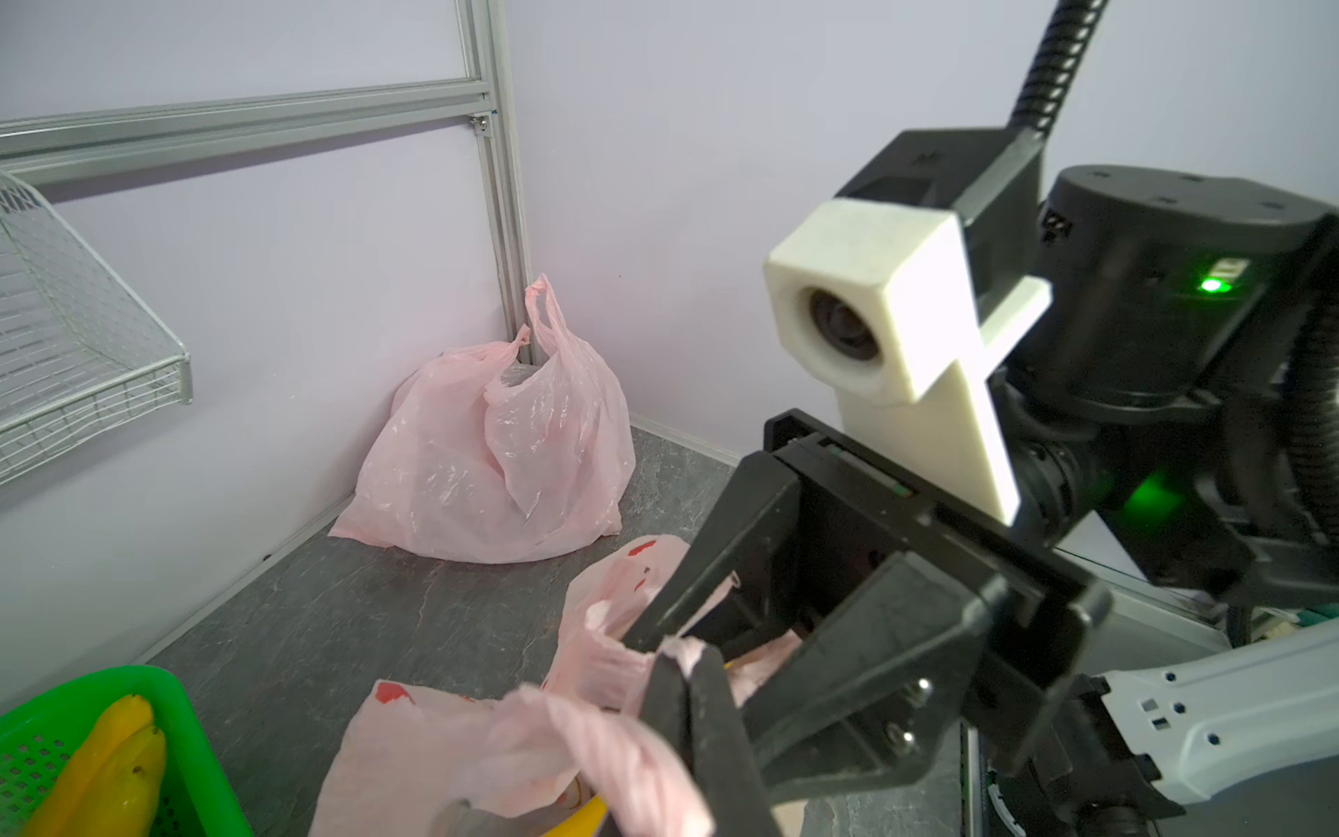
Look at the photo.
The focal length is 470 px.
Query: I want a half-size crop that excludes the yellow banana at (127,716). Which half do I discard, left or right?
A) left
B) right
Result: A
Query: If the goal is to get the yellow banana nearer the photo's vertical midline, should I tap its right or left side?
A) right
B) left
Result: B
